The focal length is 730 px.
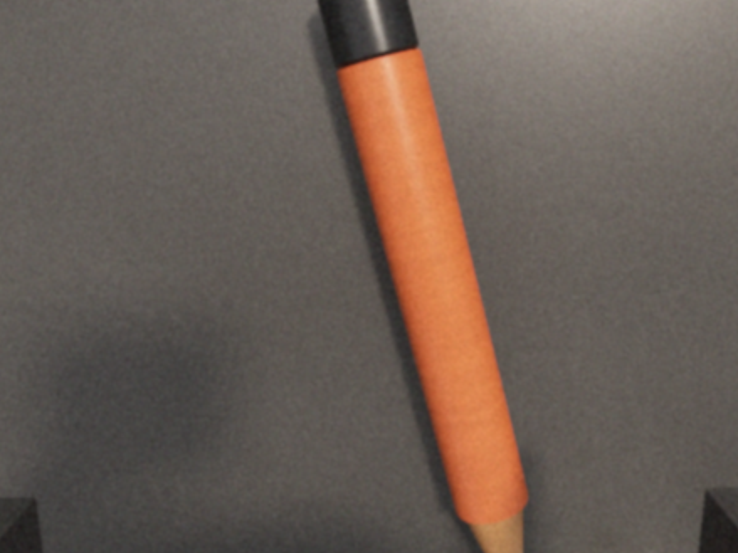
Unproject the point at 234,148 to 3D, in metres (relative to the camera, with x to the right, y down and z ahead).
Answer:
(-0.028, -0.026, 0.153)

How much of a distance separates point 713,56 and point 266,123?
92mm

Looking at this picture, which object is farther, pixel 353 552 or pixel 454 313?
pixel 353 552

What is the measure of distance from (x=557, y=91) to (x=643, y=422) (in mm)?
78

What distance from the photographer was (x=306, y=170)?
0.154 metres

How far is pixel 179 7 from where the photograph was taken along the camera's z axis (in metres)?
0.147

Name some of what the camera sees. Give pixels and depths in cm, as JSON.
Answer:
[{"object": "marker", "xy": [429, 259], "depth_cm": 14.0}]

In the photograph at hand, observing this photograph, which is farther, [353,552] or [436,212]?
[353,552]

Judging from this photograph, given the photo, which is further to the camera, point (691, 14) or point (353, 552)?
point (353, 552)

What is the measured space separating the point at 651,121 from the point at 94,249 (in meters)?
0.120

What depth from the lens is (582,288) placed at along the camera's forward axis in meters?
0.158

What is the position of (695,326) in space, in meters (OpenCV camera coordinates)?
(0.073, 0.011, 0.159)

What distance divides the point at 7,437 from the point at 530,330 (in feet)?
0.398

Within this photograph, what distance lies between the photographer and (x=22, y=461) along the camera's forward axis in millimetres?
172

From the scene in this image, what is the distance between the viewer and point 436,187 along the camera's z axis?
13.8 cm

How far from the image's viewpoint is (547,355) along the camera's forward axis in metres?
0.162

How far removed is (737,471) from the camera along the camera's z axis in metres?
0.167

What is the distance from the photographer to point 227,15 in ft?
0.482
